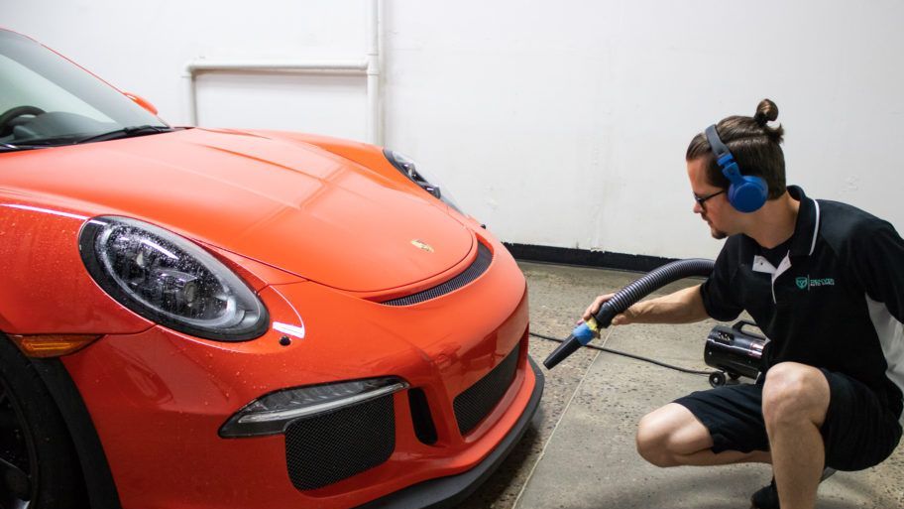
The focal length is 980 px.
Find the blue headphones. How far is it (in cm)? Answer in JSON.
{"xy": [738, 183], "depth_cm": 196.9}
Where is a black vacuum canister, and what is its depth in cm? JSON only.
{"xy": [734, 349], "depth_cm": 289.9}
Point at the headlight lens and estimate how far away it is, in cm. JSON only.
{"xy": [169, 279], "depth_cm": 182.3}
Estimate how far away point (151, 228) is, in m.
1.878
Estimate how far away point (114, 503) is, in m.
1.867
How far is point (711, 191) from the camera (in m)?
2.031
